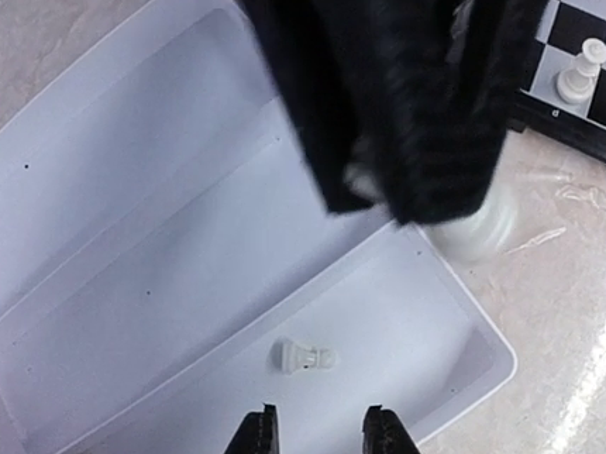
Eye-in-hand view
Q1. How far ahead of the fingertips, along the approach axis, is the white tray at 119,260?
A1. Roughly 15.2 centimeters.

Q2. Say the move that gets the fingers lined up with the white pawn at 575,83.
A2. Right: 12.5 centimeters, up: 3.7 centimeters.

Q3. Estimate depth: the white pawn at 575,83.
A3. Roughly 21.2 centimeters.

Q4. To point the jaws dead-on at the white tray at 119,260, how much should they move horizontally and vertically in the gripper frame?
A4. Left: 10.8 centimeters, down: 6.4 centimeters.

